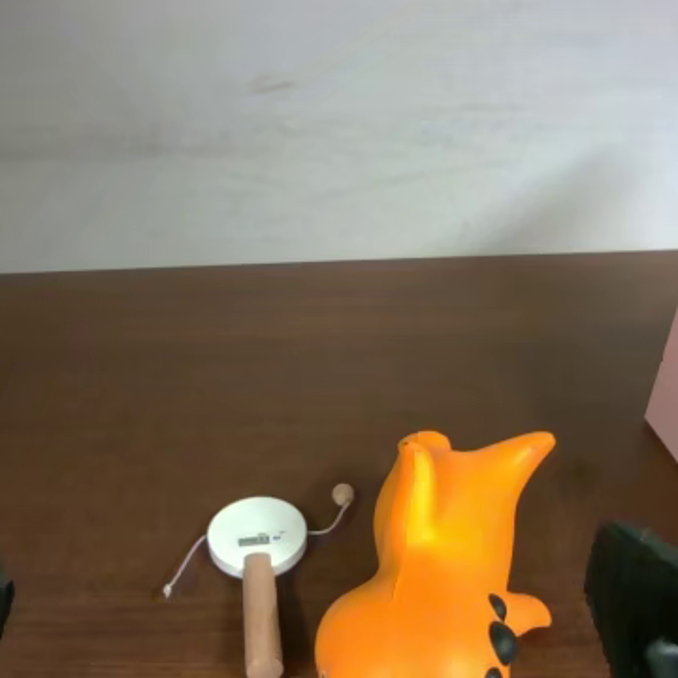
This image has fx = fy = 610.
From the camera's view, which side of the gripper is the orange toy at (434, 622) on, right or left? -> Right.
If you removed whichever of the orange toy at (434, 622) or the wooden handle at (260, 624) is further left in the image, which would remain? -> The orange toy.
